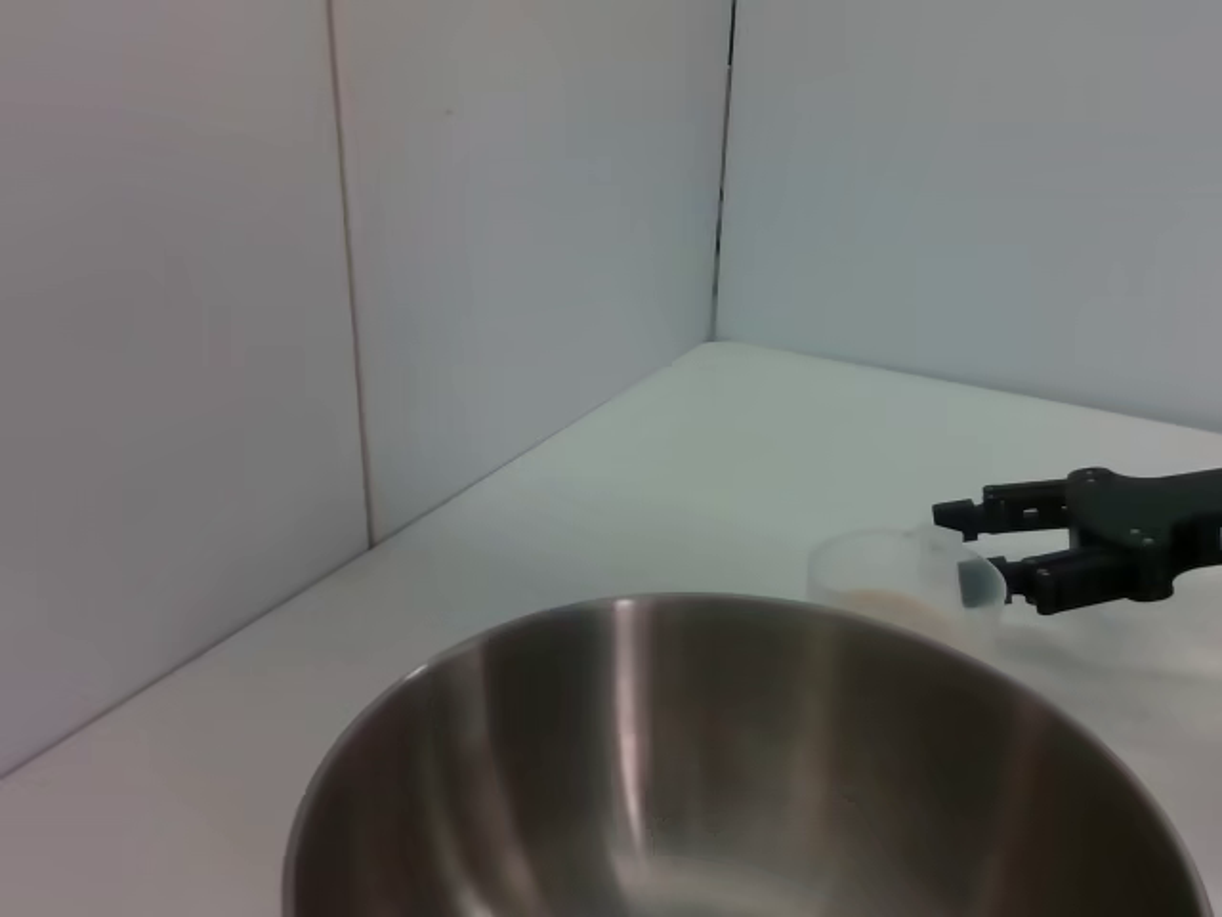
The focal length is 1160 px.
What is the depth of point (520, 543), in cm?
60.5
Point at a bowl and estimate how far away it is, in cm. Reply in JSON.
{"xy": [724, 765], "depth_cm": 39.9}
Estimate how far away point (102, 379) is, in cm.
43.7
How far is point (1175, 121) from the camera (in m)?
0.694
